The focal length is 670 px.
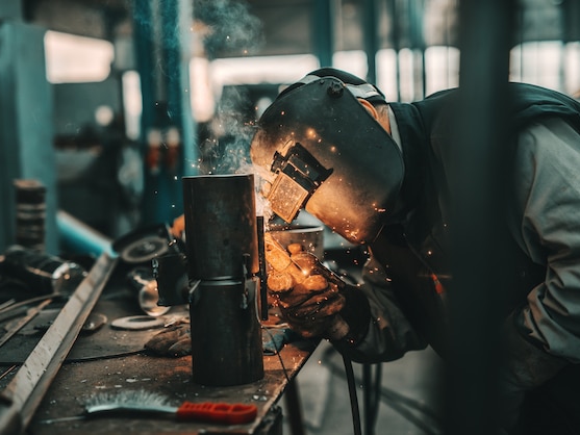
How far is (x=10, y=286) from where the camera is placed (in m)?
3.03

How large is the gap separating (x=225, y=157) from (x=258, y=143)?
478 millimetres

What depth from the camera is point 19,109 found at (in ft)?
18.8

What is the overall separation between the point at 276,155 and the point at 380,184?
312 millimetres

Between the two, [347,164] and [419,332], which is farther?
[419,332]

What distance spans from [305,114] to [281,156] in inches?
5.4

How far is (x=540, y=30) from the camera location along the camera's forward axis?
49.1ft

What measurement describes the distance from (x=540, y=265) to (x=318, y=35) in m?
5.89

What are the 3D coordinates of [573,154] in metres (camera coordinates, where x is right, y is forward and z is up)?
(0.77, 1.83, 0.17)

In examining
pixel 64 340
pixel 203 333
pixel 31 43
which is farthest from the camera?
pixel 31 43

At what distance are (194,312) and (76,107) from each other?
10.9 meters

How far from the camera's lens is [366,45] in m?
7.31

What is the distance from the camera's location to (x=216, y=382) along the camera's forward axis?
1697 millimetres

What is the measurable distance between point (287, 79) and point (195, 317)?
1363cm

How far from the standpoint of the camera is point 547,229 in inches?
70.4

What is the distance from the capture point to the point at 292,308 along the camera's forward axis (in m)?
1.97

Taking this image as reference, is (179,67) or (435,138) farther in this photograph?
(179,67)

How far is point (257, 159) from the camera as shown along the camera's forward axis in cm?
202

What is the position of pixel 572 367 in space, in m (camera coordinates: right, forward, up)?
(0.81, 1.95, -0.43)

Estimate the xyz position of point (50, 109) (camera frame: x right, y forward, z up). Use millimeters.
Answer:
(-2255, 6321, 1015)

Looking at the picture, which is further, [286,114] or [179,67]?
[179,67]

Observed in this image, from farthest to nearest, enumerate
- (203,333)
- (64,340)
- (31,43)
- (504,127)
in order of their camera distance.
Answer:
(31,43) > (64,340) > (203,333) > (504,127)

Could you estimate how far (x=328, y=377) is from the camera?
5.59 metres
